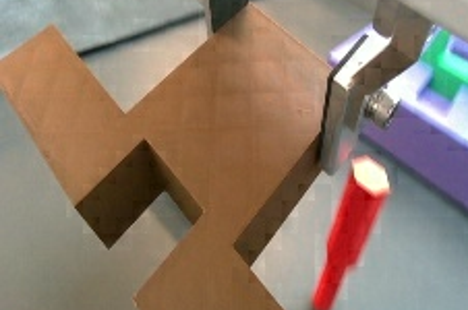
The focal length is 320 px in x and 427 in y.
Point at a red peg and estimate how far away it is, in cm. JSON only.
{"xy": [348, 234], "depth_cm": 19.5}
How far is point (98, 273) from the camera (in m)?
0.23
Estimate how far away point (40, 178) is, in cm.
27.5
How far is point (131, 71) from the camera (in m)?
0.39
